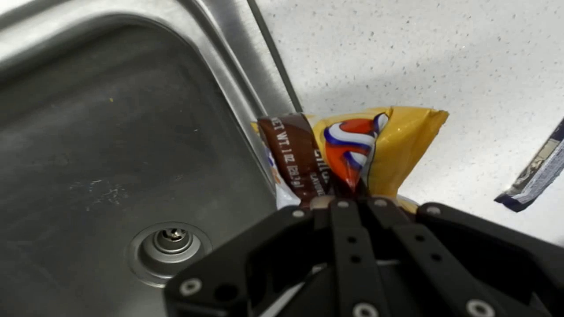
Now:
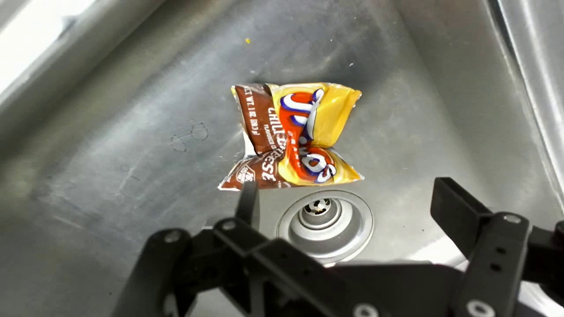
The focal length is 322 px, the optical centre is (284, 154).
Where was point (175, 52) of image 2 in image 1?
[46, 97]
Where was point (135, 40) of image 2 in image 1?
[10, 82]
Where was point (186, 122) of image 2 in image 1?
[48, 150]
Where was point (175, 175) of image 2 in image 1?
[32, 192]
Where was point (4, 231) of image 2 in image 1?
out of view
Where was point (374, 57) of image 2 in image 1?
[214, 128]
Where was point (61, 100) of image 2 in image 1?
out of view
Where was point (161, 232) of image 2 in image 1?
on the gripper
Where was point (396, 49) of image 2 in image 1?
[231, 125]
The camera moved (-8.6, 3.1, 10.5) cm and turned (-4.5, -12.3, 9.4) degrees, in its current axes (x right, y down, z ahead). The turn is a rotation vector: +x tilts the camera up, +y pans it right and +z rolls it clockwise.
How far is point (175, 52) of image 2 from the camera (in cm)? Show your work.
Match in image 1: (46, 97)
Lens distortion: small
With the camera's turn undone = (46, 97) rotated by (4.5, 12.3, -9.4) degrees = (130, 109)
Shift in y = 109 - 52 = 57 px
Pixels from centre = 109 - 154 = -45 px
Depth = (focal length · move down - pixels from centre · move ahead) / shift = (322 · 3.1 - (-45) · 10.5) / 57 = (998.2 - (-472.5)) / 57 = 1470.7 / 57 = 25.8 cm
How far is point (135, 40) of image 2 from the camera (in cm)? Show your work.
Match in image 1: (10, 82)
Lens distortion: small
With the camera's turn undone = (10, 82) rotated by (4.5, 12.3, -9.4) degrees = (101, 102)
Shift in y = 102 - 40 = 62 px
Pixels from centre = 102 - 154 = -52 px
Depth = (focal length · move down - pixels from centre · move ahead) / shift = (322 · 3.1 - (-52) · 10.5) / 62 = (998.2 - (-546)) / 62 = 1544.2 / 62 = 24.9 cm
